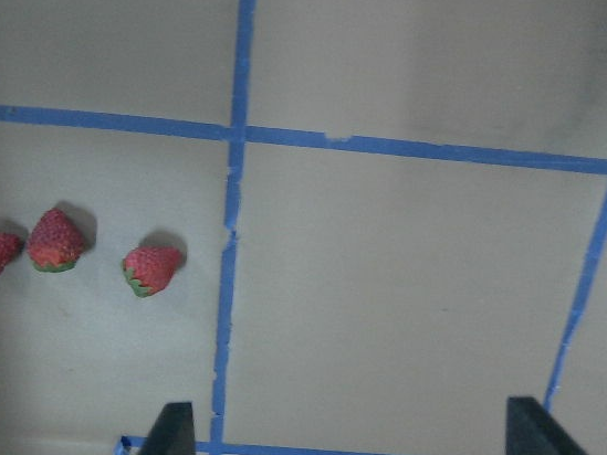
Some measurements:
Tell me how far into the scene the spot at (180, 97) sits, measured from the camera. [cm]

31.1 centimeters

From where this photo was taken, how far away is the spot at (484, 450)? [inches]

15.3 inches

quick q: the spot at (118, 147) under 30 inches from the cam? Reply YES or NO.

YES

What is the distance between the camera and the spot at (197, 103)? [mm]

312 millimeters

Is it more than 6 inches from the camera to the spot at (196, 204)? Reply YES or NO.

YES

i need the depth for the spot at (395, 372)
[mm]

369 millimeters

